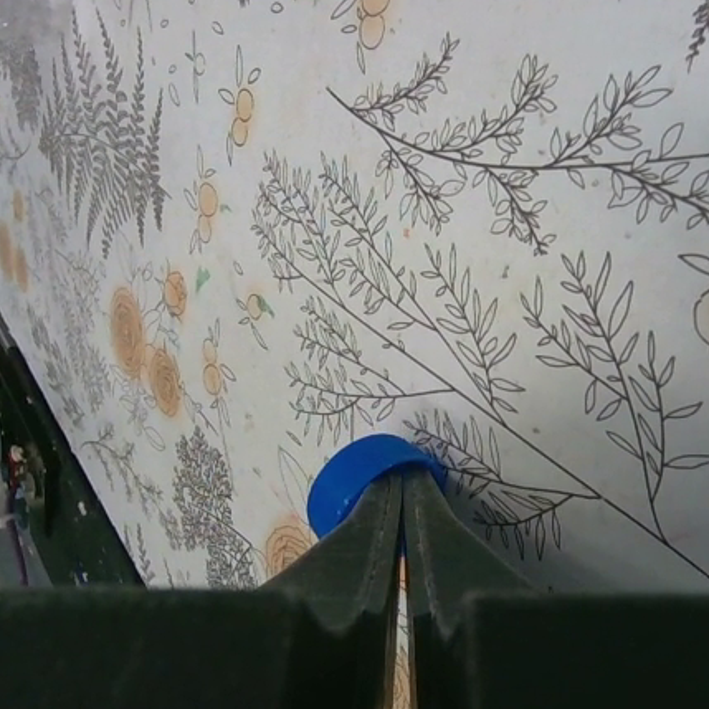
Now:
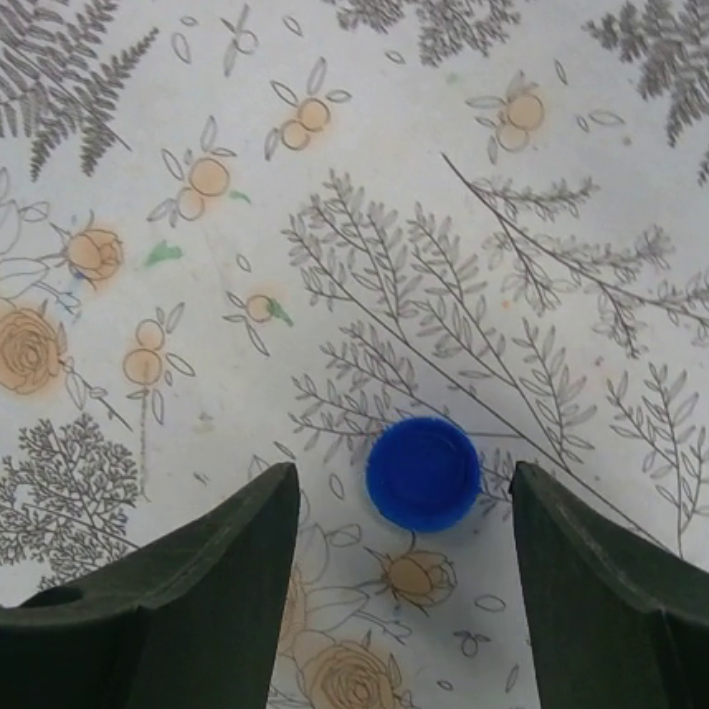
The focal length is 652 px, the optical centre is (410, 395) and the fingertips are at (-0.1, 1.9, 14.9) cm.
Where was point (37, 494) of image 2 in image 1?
[191, 495]
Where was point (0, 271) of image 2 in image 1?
[145, 324]
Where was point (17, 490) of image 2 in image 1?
[183, 491]
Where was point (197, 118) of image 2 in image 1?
[192, 150]
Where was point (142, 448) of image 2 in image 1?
[225, 449]
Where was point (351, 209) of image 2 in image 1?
[283, 184]
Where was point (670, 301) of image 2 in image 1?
[567, 156]
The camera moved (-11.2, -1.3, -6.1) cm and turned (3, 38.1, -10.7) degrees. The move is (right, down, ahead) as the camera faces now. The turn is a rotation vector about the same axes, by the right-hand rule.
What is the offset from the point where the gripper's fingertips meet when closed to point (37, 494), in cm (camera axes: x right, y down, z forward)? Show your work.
In image 1: (191, 495)
Lens distortion: small
Without the rotation = (191, 495) rotated by (-3, -38.1, 10.7) degrees = (-628, 482)
Shift in x = -628 - 37 = -665 px
Pixels from centre = -628 - 410 = -1038 px
Depth = (focal length × move right - pixels from centre × move ahead) / shift = (652 × (-11.2) - (-1038) × (-6.1)) / (-665) = (-7302.4 - 6331.8) / (-665) = -13634.2 / (-665) = 20.5 cm
Right of the camera ≈ -11.9 cm
Down from the camera ≈ 3.2 cm
Offset = (right, down, depth) - fingertips = (-11.9, 3.2, 20.5) - (-0.1, 1.9, 14.9) = (-11.8, 1.3, 5.6) cm
Would the fingertips close on that exact spot? no
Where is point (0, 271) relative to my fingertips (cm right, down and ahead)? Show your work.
In image 1: (145, 324)
Lens distortion: small
Without the rotation = (145, 324) rotated by (-3, -38.1, 10.7) degrees = (-672, 164)
Shift in x = -672 - 0 = -672 px
Pixels from centre = -672 - 410 = -1082 px
Depth = (focal length × move right - pixels from centre × move ahead) / shift = (652 × (-11.2) - (-1082) × (-6.1)) / (-672) = (-7302.4 - 6600.2) / (-672) = -13902.6 / (-672) = 20.7 cm
Right of the camera ≈ -13.2 cm
Down from the camera ≈ -4.0 cm
Offset = (right, down, depth) - fingertips = (-13.2, -4.0, 20.7) - (-0.1, 1.9, 14.9) = (-13.1, -5.9, 5.8) cm
Would the fingertips close on that exact spot? no
